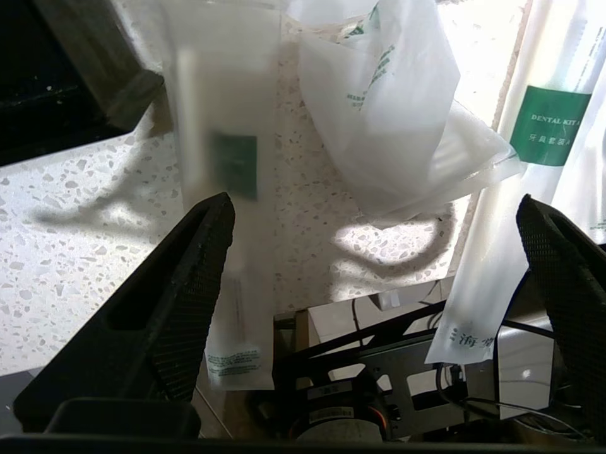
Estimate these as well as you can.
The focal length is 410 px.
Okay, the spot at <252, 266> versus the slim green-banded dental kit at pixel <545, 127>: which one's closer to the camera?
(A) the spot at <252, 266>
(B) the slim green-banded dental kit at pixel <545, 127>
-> B
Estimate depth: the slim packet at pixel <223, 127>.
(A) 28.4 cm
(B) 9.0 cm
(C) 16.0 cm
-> C
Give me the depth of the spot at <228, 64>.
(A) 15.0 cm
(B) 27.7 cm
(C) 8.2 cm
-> A
